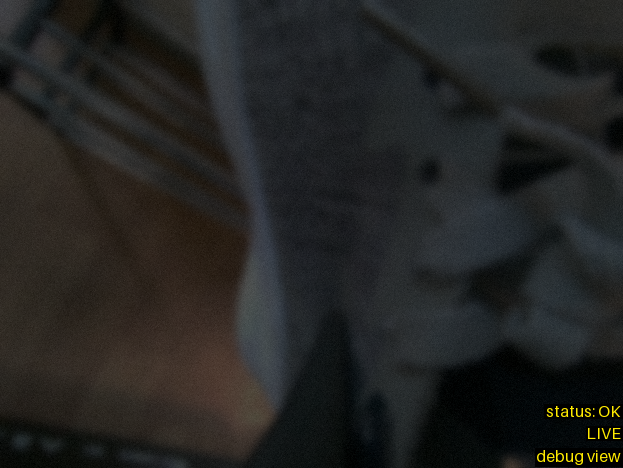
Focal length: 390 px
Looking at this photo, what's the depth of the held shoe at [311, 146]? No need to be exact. Somewhere near 87mm.
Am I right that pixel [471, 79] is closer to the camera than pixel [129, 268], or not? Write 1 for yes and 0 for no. 1
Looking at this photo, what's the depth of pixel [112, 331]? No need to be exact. About 700mm.
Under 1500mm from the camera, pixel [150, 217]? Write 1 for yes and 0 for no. 1
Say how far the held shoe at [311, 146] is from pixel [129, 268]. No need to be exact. About 693mm, straight-line.
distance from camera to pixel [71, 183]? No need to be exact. Estimated at 636mm.
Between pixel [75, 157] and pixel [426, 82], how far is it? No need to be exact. Roughly 707mm in a straight line.
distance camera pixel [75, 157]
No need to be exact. 634mm or so.
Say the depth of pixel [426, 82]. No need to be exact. The depth is 65mm.
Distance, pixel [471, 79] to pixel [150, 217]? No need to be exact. 709mm
